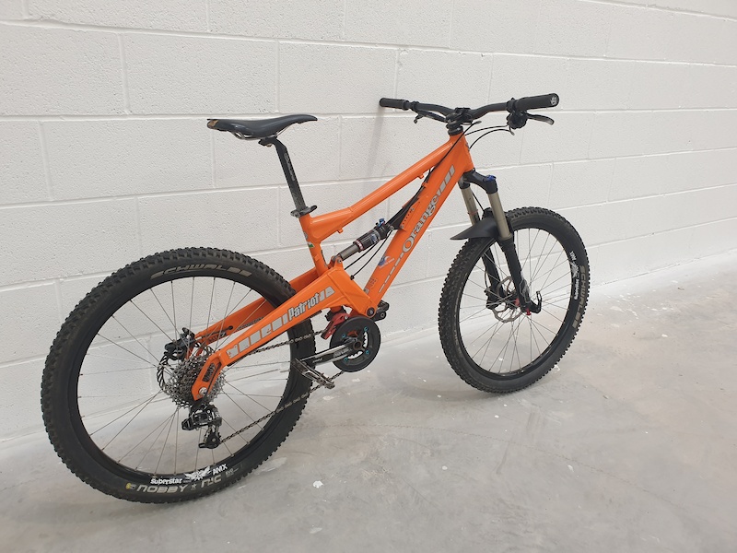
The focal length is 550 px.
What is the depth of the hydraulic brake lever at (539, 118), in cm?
139.7
